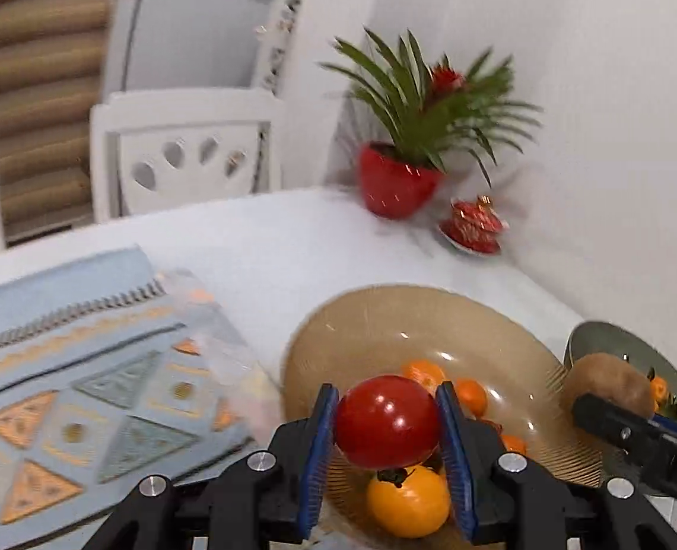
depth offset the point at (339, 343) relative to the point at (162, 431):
7.7 centimetres
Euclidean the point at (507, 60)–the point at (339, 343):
55.6 centimetres
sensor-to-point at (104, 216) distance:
50.8 centimetres
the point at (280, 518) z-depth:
6.0 centimetres
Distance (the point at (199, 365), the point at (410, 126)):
47.9 centimetres
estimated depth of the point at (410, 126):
55.9 centimetres
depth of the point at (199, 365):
28.5 centimetres
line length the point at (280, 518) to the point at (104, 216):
60.1 centimetres
